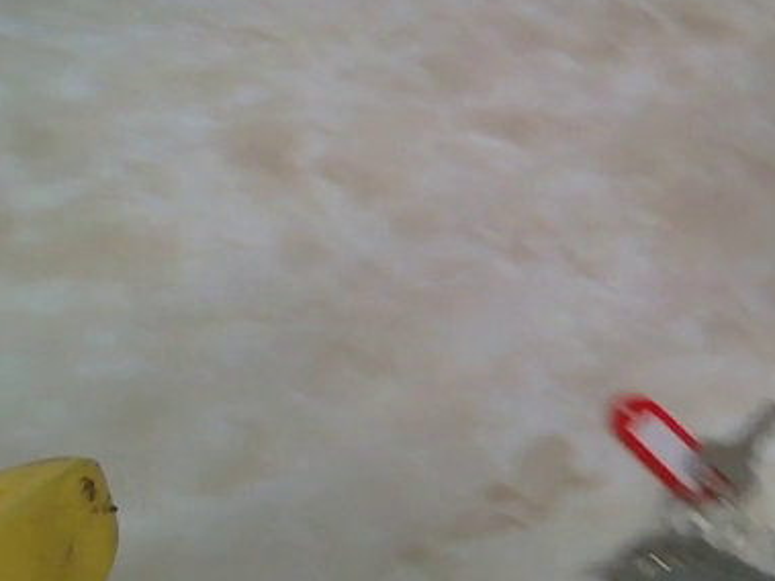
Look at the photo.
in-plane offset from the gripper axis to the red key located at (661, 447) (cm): right 6, then down 14
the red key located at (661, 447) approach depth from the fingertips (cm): 17
